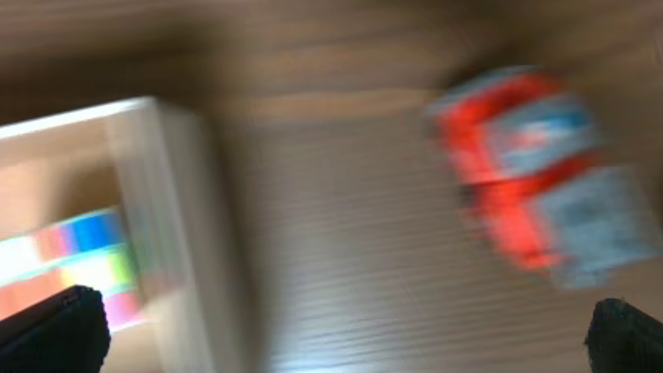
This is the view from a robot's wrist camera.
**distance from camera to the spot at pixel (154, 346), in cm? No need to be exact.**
roughly 30 cm

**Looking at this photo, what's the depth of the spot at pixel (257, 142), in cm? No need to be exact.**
roughly 30 cm

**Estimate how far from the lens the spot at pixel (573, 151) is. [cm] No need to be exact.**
roughly 23 cm

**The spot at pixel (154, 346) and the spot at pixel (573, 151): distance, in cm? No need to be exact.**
roughly 25 cm

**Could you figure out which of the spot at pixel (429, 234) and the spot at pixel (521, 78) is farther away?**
the spot at pixel (429, 234)

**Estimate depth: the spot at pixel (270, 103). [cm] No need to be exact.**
roughly 30 cm

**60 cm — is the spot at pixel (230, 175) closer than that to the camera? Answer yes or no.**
yes

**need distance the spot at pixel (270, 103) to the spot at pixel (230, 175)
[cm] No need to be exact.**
roughly 5 cm

